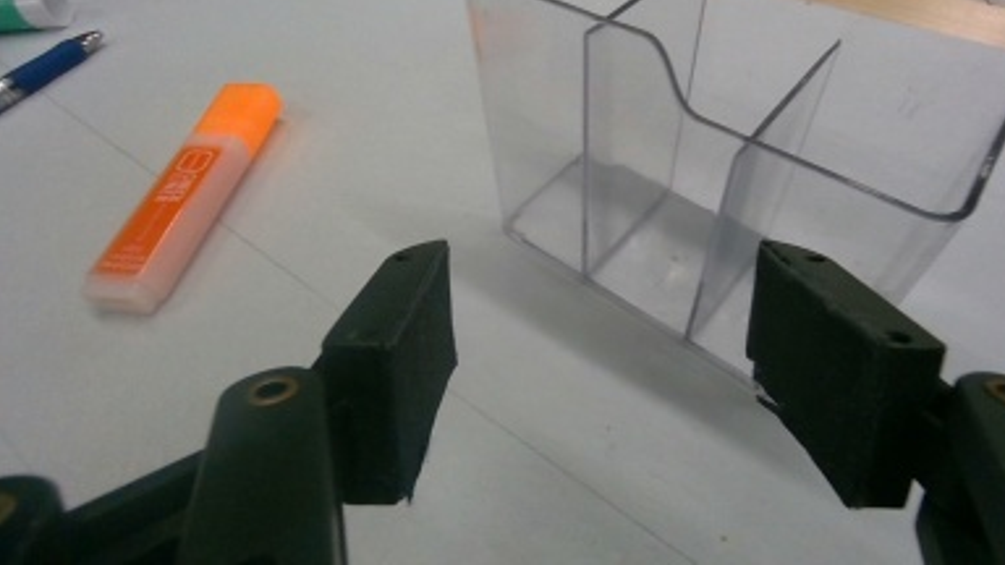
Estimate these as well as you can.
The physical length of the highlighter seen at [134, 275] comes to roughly 4.5 in.
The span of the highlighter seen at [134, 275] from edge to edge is 1.0 in.
